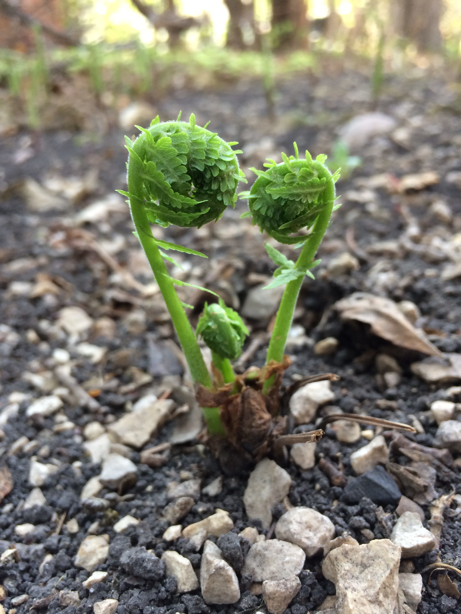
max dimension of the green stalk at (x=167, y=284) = 8 cm
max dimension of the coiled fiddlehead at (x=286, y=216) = 6 cm
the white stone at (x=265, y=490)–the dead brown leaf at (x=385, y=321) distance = 7 cm
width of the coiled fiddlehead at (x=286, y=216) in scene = 2 cm
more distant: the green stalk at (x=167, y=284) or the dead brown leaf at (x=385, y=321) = the dead brown leaf
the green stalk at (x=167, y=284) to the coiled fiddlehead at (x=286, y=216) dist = 4 cm
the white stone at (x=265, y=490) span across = 1 cm
